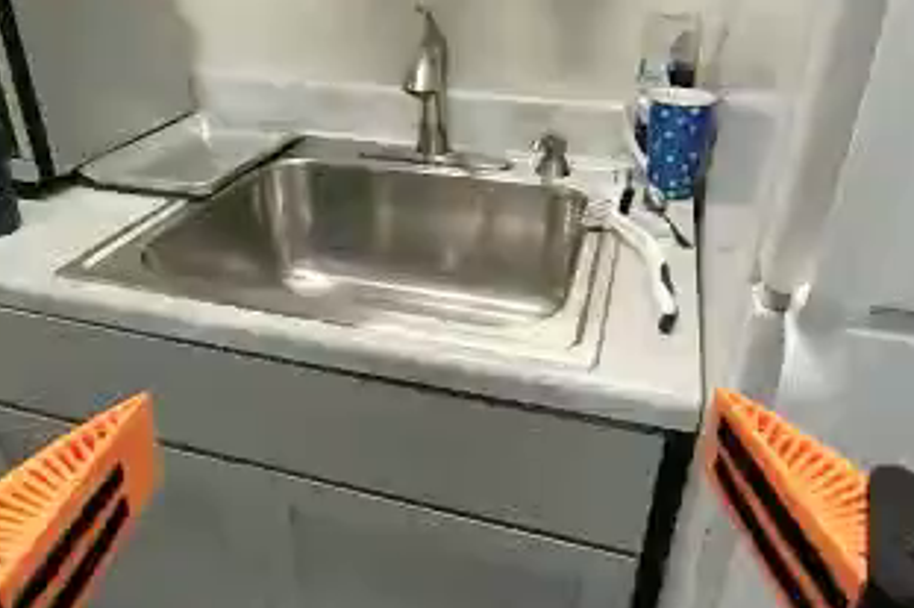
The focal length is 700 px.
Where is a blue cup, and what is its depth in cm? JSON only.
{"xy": [677, 107], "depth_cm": 89.2}
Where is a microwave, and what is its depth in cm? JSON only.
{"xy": [69, 45], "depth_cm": 95.3}
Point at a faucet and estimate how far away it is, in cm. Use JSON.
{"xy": [436, 148], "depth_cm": 106.0}
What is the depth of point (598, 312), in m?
0.70
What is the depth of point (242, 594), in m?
0.87
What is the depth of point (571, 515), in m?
0.66
